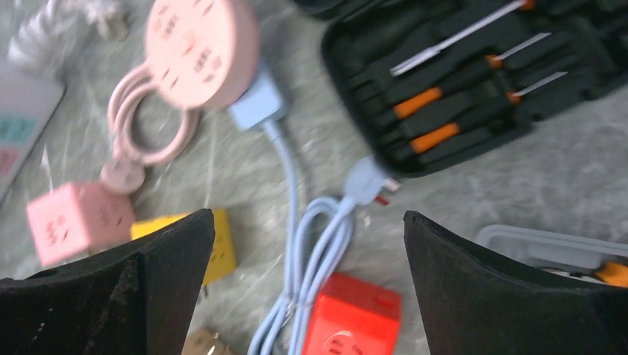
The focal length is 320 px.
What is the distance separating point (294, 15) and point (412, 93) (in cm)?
13.6

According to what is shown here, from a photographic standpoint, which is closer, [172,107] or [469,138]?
[469,138]

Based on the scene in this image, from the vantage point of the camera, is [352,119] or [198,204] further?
[198,204]

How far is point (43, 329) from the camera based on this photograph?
6.0cm

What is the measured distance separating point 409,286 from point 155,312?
21.5cm

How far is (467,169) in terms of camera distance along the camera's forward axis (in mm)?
257

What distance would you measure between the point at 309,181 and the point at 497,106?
0.158 m

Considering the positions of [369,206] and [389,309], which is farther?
[369,206]

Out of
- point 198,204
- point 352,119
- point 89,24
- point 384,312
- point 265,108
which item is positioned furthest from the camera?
point 89,24

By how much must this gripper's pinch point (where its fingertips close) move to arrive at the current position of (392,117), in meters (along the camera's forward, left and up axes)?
(0.098, -0.061, 0.063)

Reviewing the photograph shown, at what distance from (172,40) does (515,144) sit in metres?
0.286

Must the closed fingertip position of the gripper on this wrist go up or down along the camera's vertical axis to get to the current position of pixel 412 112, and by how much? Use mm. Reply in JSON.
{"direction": "up", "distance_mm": 67}

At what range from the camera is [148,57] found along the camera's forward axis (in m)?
0.275

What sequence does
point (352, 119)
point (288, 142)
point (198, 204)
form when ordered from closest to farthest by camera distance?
point (352, 119), point (288, 142), point (198, 204)

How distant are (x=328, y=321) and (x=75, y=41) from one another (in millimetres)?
398

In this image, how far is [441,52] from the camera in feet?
0.787

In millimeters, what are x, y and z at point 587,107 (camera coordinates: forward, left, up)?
(238, -201, 51)

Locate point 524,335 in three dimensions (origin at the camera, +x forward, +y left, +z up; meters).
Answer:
(0.059, -0.038, -0.030)

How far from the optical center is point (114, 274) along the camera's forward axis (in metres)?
0.080

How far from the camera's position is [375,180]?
24.5 centimetres

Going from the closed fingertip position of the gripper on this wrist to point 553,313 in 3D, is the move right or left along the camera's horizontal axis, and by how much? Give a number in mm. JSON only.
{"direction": "right", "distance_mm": 43}

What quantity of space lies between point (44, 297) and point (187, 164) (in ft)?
0.892

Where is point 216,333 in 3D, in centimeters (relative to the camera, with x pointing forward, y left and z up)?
(30.7, 9.9, -15.2)

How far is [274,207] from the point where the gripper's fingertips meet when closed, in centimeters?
15.1

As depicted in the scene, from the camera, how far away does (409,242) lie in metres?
0.137

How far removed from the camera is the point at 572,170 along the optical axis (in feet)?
0.786

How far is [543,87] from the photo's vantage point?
22.2cm
